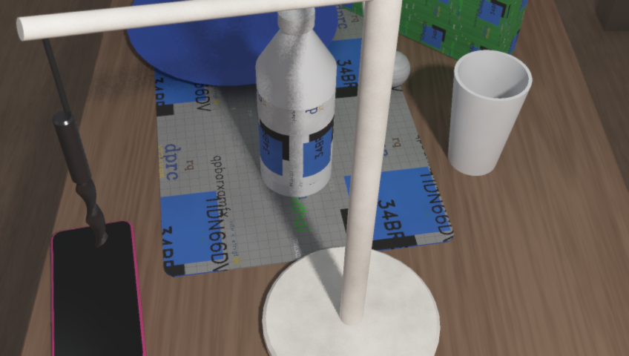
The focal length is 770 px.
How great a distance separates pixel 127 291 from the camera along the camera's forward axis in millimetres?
653

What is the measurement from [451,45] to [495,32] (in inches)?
2.47

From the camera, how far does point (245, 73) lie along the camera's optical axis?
0.835 metres

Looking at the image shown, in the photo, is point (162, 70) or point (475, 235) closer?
point (475, 235)

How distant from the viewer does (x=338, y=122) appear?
2.641ft

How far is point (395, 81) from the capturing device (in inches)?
32.31

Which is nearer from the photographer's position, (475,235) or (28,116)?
(475,235)

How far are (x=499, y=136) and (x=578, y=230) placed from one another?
11.5 cm

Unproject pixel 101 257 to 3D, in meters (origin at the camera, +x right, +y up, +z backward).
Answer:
(-0.188, -0.070, -0.676)

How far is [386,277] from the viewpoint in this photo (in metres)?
0.659

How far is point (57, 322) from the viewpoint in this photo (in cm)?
63.2

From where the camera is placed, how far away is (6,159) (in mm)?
1667

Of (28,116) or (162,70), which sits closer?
(162,70)

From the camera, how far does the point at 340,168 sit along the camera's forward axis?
761 mm

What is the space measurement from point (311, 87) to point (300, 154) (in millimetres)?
77

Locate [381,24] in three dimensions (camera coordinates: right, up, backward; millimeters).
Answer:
(35, 80, -401)

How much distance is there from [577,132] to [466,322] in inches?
10.77

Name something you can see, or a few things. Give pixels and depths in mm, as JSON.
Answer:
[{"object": "cup", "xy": [483, 115], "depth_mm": 689}, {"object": "bottle", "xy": [296, 107], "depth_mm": 648}]
